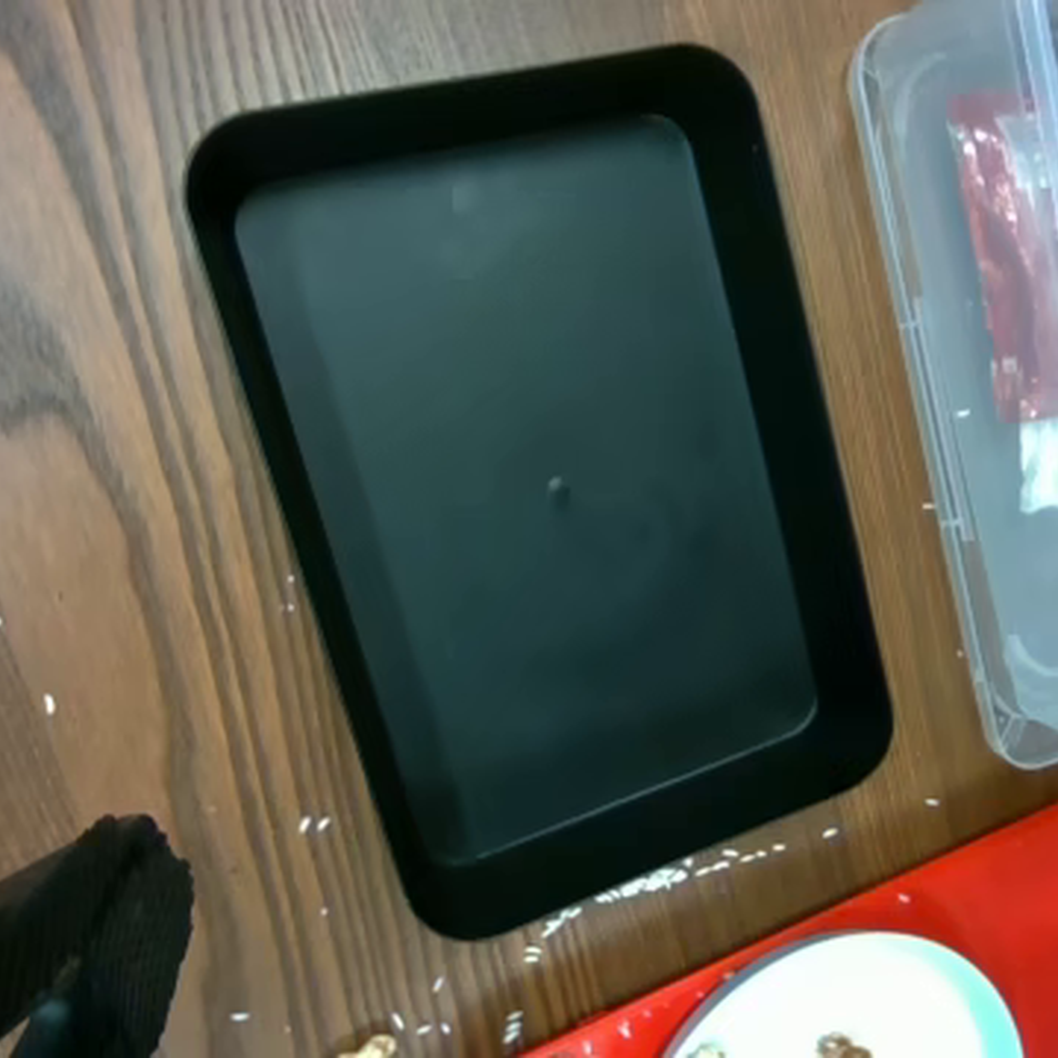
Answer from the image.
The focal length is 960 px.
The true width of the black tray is 197mm.
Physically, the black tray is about 286mm in length.
